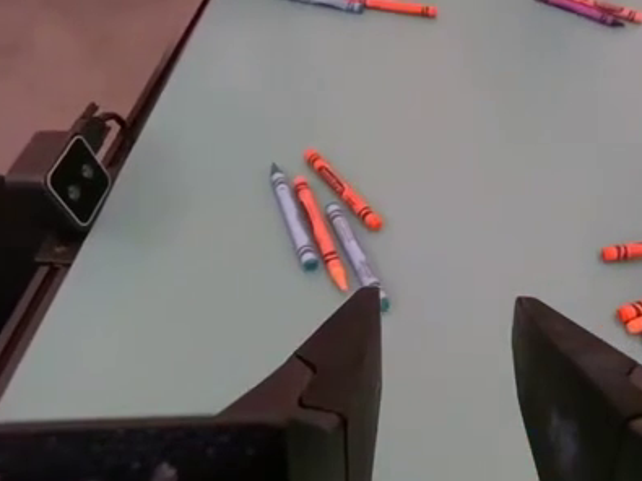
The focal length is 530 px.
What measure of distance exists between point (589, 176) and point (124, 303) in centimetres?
30.8

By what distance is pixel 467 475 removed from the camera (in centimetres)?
24.3

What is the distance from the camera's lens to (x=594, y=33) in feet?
1.43

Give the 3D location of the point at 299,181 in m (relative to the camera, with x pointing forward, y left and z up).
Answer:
(0.355, 0.012, 0.040)

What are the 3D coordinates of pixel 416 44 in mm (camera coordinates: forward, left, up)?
(444, -84, 170)

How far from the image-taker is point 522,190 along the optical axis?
1.114ft

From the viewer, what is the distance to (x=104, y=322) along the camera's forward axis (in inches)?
12.34

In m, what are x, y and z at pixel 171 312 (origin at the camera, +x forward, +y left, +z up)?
(0.313, 0.082, -0.041)

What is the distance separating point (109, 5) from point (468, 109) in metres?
2.16

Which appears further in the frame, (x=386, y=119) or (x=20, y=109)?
(x=20, y=109)

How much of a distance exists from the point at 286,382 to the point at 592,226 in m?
0.31

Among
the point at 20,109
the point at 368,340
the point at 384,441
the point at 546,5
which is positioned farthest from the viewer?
the point at 20,109

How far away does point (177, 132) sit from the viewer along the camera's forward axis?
40.3cm

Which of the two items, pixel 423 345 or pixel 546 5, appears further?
pixel 546 5

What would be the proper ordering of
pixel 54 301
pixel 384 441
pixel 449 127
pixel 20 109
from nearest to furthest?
pixel 384 441 < pixel 54 301 < pixel 449 127 < pixel 20 109

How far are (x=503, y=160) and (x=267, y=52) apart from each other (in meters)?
0.22

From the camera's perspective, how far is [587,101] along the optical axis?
385 mm

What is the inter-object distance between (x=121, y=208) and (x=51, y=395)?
4.84 inches

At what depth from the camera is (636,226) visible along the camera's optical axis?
31.3cm

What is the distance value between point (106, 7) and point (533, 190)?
2236 millimetres

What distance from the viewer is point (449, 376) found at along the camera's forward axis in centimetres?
27.2

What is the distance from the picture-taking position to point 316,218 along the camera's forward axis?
1.097 feet

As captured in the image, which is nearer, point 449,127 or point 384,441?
point 384,441
